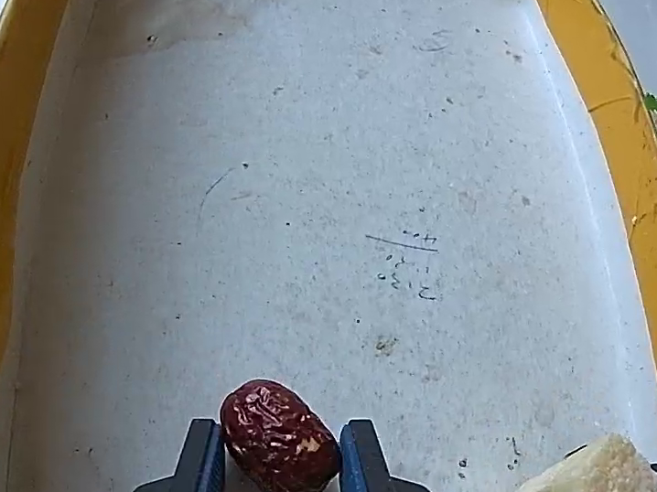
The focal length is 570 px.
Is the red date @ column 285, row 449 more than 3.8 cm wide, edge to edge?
nope

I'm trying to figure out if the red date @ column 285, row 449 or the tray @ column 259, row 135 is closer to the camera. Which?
red date

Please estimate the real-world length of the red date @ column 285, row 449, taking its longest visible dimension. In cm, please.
2.9

